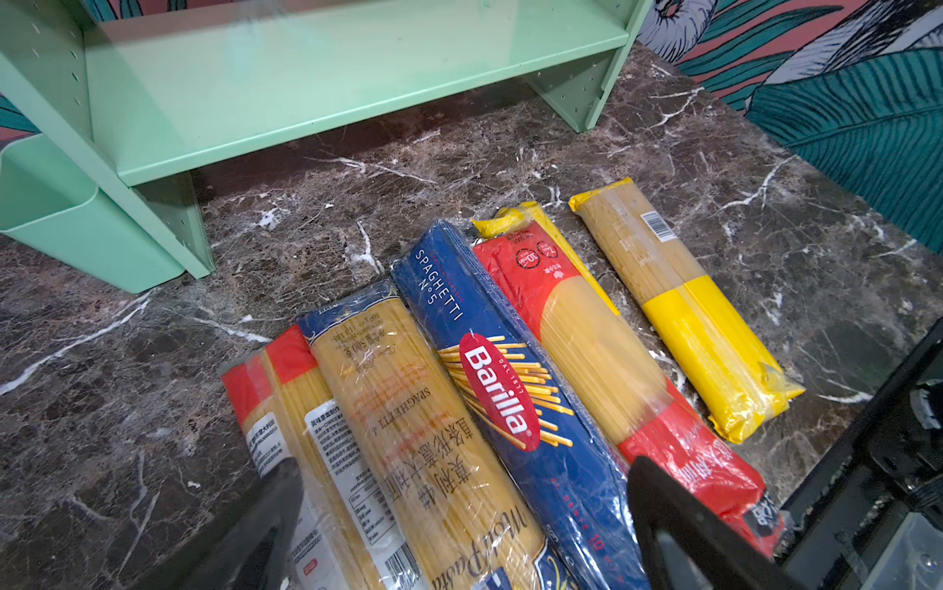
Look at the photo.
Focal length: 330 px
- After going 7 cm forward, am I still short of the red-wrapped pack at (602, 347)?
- Yep
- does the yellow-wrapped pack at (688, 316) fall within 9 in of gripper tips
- Nope
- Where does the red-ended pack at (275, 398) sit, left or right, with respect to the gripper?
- Left
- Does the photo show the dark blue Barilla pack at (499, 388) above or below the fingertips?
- Above
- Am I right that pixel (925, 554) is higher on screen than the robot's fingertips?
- Nope
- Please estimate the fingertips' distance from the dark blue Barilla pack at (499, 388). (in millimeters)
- About 135 mm
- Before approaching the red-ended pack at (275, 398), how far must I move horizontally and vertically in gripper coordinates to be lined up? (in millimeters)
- Left: 137 mm, down: 95 mm
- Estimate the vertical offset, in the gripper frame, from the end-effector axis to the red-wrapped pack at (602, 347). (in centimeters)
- Down: 6.6 cm
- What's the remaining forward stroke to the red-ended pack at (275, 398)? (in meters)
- About 0.126 m
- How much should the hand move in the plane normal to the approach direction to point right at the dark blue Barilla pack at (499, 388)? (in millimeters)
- Right: 27 mm, down: 72 mm
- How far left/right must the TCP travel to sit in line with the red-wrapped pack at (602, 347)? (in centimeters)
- Right: 10.9 cm
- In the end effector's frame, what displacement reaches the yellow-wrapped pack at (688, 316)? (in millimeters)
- Right: 220 mm, down: 79 mm, forward: 206 mm
